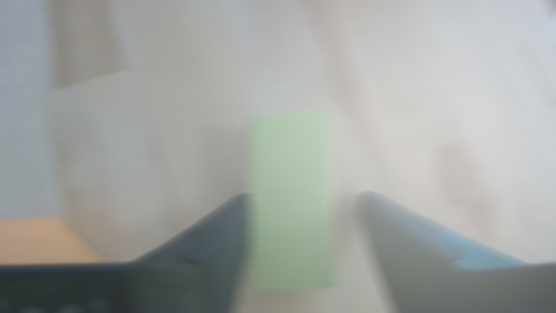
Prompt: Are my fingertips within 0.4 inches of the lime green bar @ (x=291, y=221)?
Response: no

